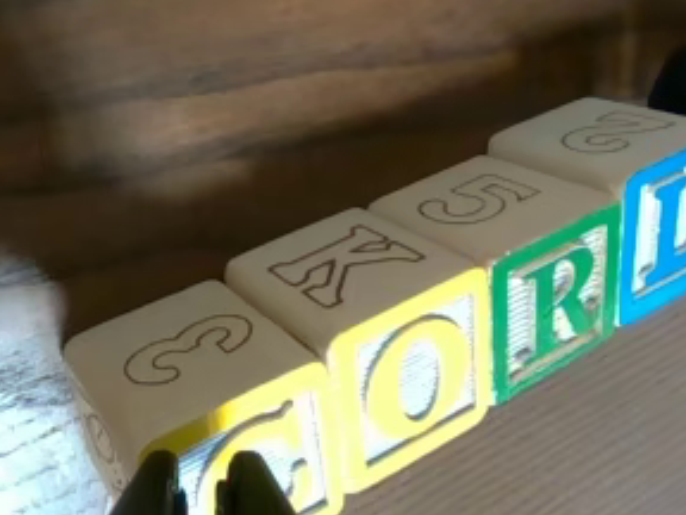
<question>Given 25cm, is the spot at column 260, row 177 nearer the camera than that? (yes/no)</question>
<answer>yes</answer>
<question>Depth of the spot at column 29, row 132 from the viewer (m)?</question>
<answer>about 0.102m</answer>
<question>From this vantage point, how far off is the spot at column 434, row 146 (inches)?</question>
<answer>about 5.9in</answer>
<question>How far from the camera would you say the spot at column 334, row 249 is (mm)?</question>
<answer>about 128mm</answer>
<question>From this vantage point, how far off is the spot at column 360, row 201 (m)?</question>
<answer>about 0.144m</answer>
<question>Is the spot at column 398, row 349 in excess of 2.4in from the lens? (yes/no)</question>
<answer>yes</answer>
